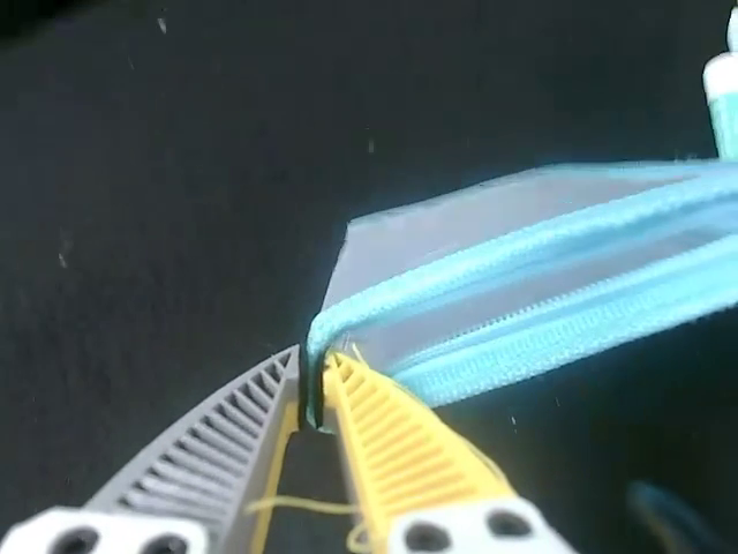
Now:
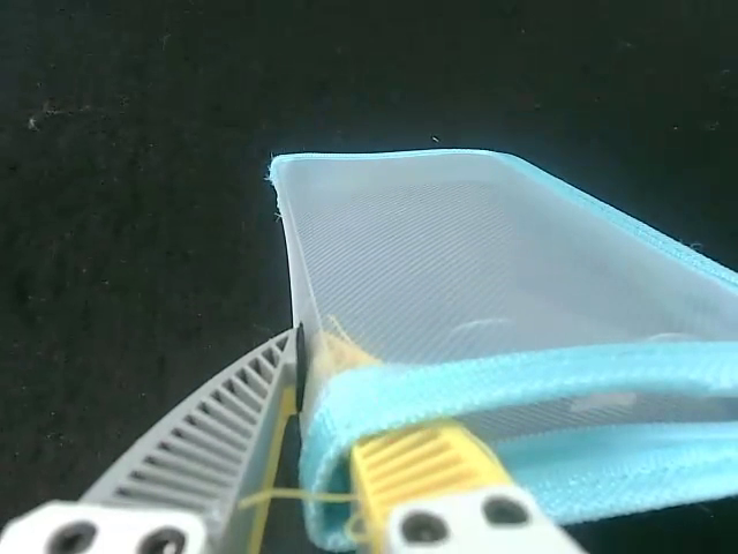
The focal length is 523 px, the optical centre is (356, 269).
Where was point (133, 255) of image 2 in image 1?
[189, 324]
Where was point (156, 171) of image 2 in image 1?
[180, 251]
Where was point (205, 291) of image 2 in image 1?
[252, 330]
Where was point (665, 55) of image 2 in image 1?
out of view
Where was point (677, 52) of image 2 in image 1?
out of view
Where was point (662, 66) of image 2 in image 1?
out of view
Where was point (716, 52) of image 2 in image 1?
out of view
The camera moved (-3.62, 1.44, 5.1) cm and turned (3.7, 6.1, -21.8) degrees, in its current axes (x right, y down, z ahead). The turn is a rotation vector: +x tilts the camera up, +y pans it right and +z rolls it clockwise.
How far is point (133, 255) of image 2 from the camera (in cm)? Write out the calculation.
Match in image 1: (189, 324)
Lens distortion: small
Corrected for the turn = (189, 324) rotated by (-3.7, -6.1, 21.8) degrees = (110, 280)
Shift in y = 280 - 255 = 25 px
Pixels from centre = 280 - 269 = 11 px
Depth = (focal length * move down - pixels from centre * move ahead) / shift = (523 * 1.44 - 11 * 5.1) / 25 = (753.12 - 56.1) / 25 = 697.02 / 25 = 27.9 cm
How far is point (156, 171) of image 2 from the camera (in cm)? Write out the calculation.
Match in image 1: (180, 251)
Lens distortion: small
Corrected for the turn = (180, 251) rotated by (-3.7, -6.1, 21.8) degrees = (132, 207)
Shift in y = 207 - 171 = 36 px
Pixels from centre = 207 - 269 = -62 px
Depth = (focal length * move down - pixels from centre * move ahead) / shift = (523 * 1.44 - (-62) * 5.1) / 36 = (753.12 - (-316.2)) / 36 = 1069.32 / 36 = 29.7 cm
